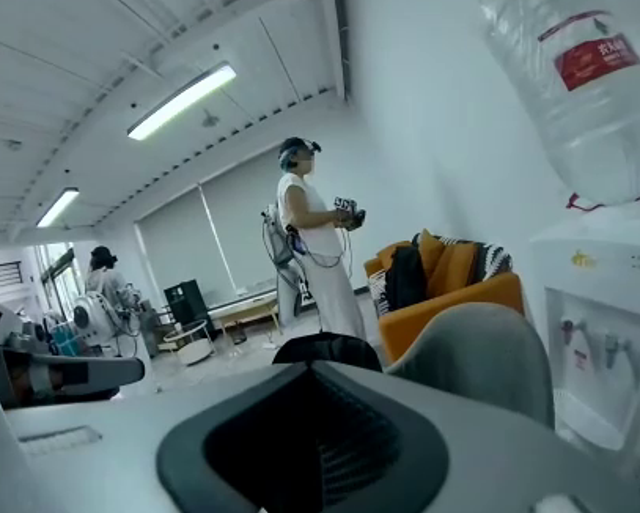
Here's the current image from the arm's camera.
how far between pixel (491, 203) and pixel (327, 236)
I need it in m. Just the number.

0.89

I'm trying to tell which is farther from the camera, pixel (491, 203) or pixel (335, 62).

pixel (335, 62)

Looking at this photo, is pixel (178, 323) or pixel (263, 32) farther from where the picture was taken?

pixel (178, 323)

